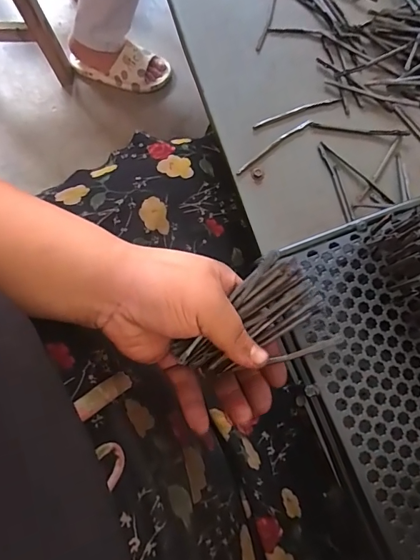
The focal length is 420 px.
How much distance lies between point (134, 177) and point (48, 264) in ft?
0.740

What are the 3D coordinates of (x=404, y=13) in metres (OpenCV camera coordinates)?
(0.216, -0.295, 0.465)

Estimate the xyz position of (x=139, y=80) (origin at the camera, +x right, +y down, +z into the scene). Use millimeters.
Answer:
(-167, -475, 999)

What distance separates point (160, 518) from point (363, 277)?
212mm

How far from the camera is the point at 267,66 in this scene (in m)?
0.457

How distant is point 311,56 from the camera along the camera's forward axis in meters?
0.457

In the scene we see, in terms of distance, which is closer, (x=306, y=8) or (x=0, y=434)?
(x=0, y=434)

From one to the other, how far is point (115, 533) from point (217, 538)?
0.096 meters

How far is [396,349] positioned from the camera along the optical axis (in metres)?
0.298

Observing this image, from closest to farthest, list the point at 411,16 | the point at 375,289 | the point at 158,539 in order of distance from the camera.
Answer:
the point at 158,539 < the point at 375,289 < the point at 411,16

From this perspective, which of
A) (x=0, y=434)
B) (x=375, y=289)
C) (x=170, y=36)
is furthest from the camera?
(x=170, y=36)

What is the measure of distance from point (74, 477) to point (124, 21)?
3.098 ft

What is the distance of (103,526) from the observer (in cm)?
25.2

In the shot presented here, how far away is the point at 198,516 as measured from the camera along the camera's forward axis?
30.6 centimetres

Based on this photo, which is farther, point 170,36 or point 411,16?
point 170,36

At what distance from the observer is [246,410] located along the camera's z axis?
0.285m

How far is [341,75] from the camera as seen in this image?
0.442 m

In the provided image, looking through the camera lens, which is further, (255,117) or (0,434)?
(255,117)

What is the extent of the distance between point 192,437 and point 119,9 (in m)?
0.877

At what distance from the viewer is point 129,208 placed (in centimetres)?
44.2

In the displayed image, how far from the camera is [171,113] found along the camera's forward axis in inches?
40.29

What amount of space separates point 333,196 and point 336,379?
196mm

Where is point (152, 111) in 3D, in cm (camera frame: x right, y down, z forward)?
(-13.9, -40.8, 101.6)
